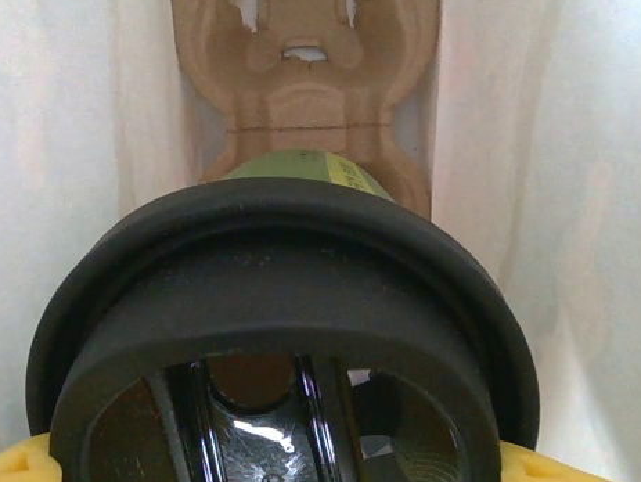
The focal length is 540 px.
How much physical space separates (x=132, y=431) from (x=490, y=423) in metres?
0.05

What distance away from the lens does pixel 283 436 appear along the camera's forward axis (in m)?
0.08

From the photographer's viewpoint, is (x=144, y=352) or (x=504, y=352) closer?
(x=144, y=352)

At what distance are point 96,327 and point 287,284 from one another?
0.03 meters

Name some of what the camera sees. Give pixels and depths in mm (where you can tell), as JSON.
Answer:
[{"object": "black lid", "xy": [277, 399], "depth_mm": 79}, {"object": "brown cardboard cup carrier", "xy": [305, 39]}, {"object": "takeout coffee", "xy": [305, 168]}]

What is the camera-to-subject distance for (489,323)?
8.6cm

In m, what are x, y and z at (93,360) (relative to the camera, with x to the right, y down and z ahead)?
(-0.030, 0.016, 0.068)

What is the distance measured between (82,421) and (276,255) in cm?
3.5

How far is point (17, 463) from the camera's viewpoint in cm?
7.6

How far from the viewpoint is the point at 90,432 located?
0.236 feet

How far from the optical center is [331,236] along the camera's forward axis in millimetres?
81

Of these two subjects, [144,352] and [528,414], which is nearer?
[144,352]

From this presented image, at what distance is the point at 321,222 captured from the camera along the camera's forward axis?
0.08 m

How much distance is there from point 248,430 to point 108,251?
3.4 cm

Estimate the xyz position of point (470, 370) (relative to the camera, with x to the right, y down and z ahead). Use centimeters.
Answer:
(2.1, 1.8, 7.6)

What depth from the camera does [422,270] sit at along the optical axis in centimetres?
8.3

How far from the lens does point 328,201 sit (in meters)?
0.08
